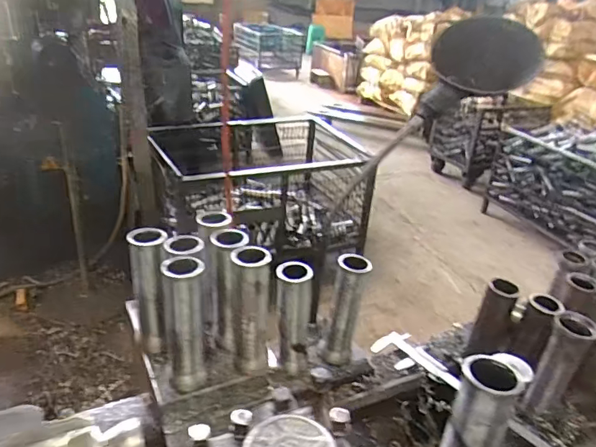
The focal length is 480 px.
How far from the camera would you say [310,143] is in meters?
2.869

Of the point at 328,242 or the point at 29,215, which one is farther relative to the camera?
the point at 328,242

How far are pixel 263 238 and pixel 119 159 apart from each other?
744 millimetres

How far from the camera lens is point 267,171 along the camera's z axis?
264.3 cm

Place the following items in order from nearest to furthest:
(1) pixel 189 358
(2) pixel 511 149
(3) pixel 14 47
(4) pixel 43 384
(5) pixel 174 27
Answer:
(1) pixel 189 358 → (4) pixel 43 384 → (3) pixel 14 47 → (5) pixel 174 27 → (2) pixel 511 149

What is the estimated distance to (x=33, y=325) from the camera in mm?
2023

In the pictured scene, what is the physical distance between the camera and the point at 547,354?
735 mm

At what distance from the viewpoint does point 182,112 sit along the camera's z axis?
278.4 cm

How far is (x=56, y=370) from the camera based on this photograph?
179.9cm

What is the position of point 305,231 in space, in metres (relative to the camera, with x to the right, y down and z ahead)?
(0.039, 0.042, 2.403)

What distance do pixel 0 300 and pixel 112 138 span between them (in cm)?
86.7

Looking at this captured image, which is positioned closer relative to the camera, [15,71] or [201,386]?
[201,386]

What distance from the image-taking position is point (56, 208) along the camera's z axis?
2.151 meters

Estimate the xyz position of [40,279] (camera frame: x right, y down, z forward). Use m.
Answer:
(-1.175, 0.254, 2.196)

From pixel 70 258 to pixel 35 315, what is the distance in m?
0.276

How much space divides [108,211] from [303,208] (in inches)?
38.66

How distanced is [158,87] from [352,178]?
1.061 metres

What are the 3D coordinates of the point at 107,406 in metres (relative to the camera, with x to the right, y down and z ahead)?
(-0.276, 0.265, 0.694)

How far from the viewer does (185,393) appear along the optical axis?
2.208 feet

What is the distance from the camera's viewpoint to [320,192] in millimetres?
2829

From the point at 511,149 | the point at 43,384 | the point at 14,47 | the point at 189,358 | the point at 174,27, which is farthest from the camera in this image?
the point at 511,149

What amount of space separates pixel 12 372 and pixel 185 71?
170.7 centimetres

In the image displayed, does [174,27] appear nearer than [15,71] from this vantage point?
No
